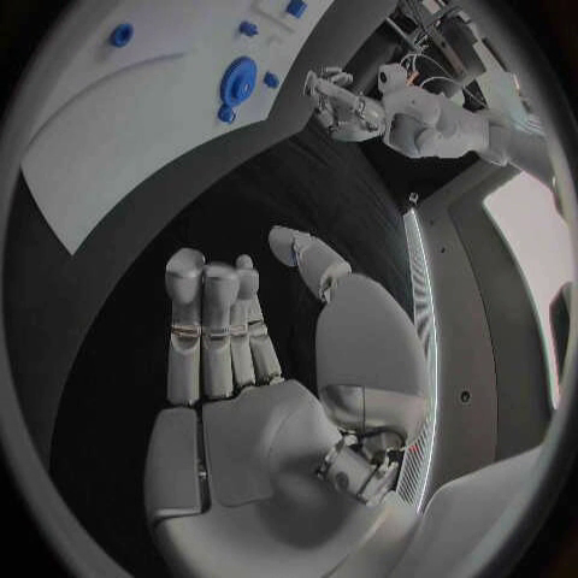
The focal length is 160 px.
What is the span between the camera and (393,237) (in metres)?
1.803

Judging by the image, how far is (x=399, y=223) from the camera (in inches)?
83.78

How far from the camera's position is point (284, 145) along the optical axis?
109.1 centimetres

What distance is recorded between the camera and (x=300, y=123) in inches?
20.83

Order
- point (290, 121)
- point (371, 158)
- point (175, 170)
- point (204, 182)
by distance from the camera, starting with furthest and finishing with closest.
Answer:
point (371, 158), point (290, 121), point (204, 182), point (175, 170)

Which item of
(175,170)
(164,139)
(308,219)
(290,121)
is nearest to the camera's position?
(164,139)

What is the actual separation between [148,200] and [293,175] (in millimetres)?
1078

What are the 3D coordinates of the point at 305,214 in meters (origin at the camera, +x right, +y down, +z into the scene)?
(0.138, -0.390, 1.024)

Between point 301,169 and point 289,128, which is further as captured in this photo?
point 301,169

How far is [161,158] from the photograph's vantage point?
0.449 ft

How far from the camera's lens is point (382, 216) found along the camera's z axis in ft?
5.751

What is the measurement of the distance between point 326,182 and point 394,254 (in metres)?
1.146

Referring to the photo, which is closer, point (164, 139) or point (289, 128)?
point (164, 139)

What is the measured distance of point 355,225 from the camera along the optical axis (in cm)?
133.6

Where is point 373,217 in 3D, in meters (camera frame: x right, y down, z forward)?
(1.009, -0.644, 1.598)

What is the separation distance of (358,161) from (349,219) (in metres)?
1.089

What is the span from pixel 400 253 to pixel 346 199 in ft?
3.719

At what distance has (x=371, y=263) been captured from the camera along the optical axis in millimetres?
1342

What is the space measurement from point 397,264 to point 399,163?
4.848 feet

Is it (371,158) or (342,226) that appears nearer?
(342,226)

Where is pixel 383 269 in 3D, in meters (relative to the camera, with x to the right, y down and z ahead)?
(0.999, -0.158, 1.452)

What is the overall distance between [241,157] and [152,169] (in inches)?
10.68

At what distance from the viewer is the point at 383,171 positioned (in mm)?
2120
